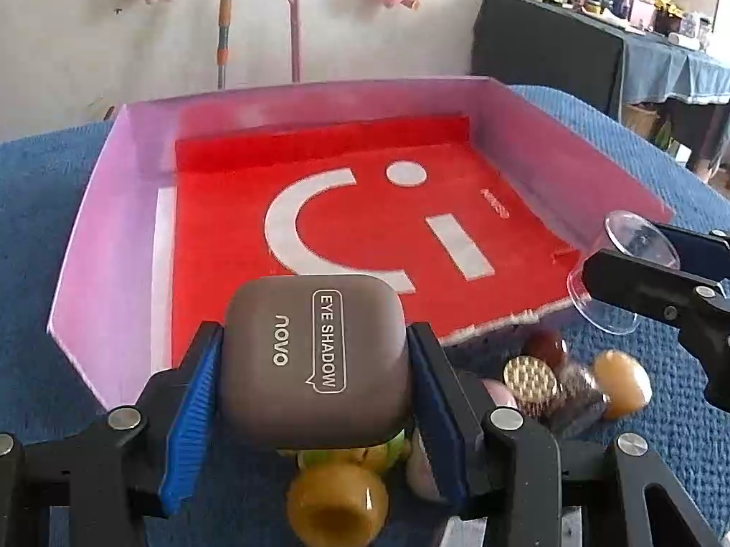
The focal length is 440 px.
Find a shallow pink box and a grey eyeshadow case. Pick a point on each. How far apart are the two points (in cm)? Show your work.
Shallow pink box: pixel (110, 301), depth ≈ 21.2 cm
Grey eyeshadow case: pixel (314, 356), depth ≈ 10.4 cm
Offset across the image ≈ 10.6 cm
Depth offset = 21.2 - 10.4 = 10.8 cm
Straight-line distance = √(offset across the image² + depth offset²) = √(10.6² + 10.8²) = 15.1 cm
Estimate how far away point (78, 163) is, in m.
0.371
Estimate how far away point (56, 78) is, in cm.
121.7
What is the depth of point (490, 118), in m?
0.371
